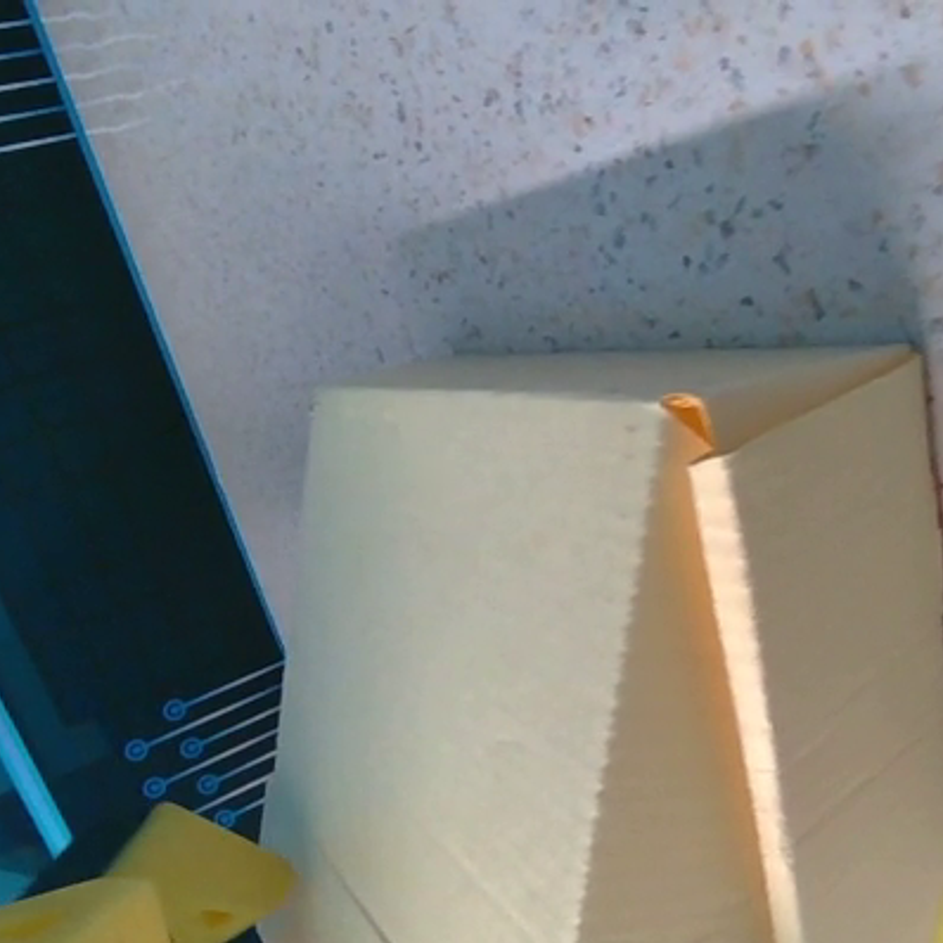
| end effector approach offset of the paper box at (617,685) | 1.1 inches |
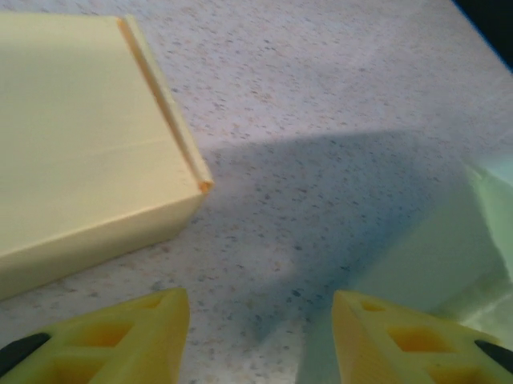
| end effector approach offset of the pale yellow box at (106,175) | 1.4 inches |
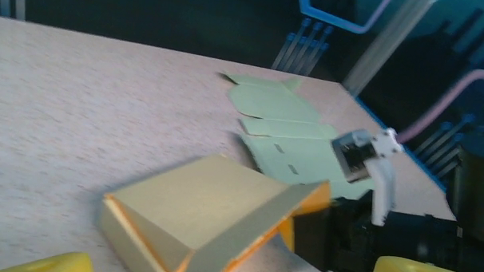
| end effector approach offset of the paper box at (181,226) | 4.8 inches |
